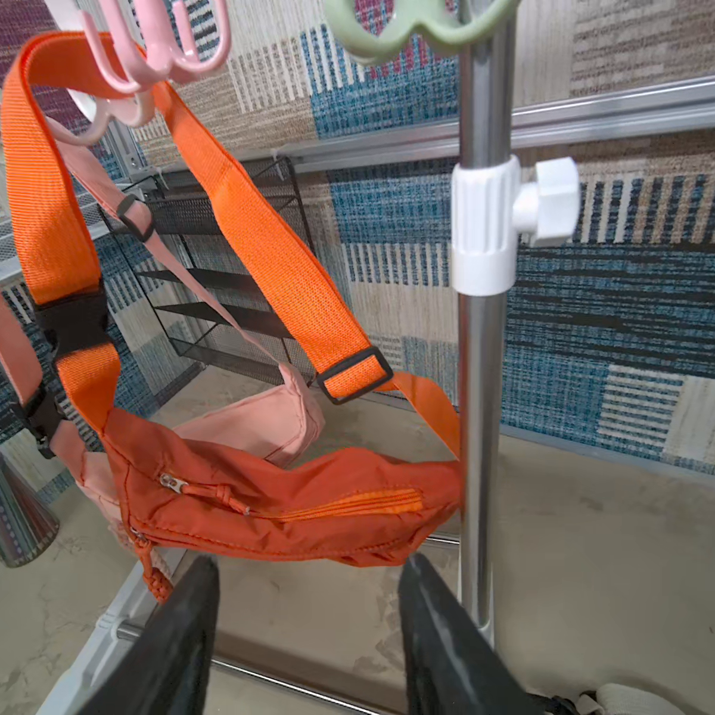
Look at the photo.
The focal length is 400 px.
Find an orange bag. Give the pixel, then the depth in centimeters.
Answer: (289, 507), 32.8cm
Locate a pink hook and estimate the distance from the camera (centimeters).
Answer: (154, 34), 17.2cm
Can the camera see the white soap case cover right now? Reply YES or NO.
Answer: NO
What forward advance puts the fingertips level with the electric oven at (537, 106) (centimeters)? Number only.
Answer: electric oven not visible
